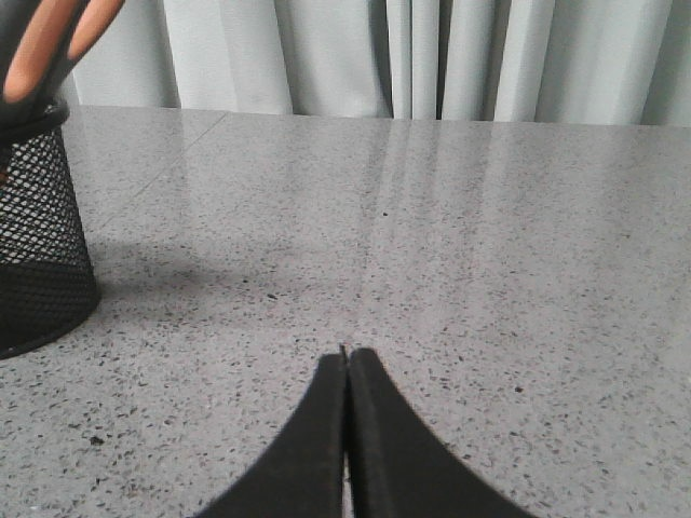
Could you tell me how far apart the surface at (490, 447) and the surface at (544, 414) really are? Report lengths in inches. 1.1 in.
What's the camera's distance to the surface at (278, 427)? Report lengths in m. 0.198 m.
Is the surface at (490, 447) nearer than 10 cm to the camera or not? No.
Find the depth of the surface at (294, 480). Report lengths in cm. 6.8 cm.
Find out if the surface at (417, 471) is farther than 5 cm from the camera Yes.
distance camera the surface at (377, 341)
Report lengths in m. 0.244 m.
